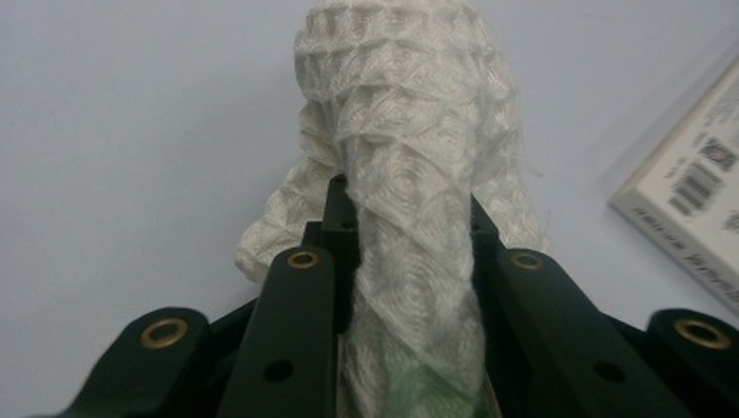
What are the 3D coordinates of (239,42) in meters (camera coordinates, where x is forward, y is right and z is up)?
(0.187, -0.065, 0.083)

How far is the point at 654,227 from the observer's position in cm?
16.3

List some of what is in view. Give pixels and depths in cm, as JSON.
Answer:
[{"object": "cloth", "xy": [410, 175], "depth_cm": 7.6}, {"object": "book", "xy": [698, 194], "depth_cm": 16.1}]

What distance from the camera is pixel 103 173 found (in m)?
0.154

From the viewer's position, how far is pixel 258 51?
18.6 cm

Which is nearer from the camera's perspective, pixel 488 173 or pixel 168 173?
pixel 488 173

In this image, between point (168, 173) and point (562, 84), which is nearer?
point (168, 173)

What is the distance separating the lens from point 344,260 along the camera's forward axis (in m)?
0.081

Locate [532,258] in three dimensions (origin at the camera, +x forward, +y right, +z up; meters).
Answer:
(0.078, 0.034, -0.010)

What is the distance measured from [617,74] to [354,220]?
0.202m

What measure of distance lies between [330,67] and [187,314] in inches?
2.57

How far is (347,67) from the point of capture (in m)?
0.090

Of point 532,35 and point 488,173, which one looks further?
point 532,35

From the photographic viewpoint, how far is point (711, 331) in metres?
0.062

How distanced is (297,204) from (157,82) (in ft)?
0.342

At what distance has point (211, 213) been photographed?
15.3 centimetres

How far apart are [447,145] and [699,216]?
14.6 cm

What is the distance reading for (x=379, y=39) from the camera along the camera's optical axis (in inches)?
3.47
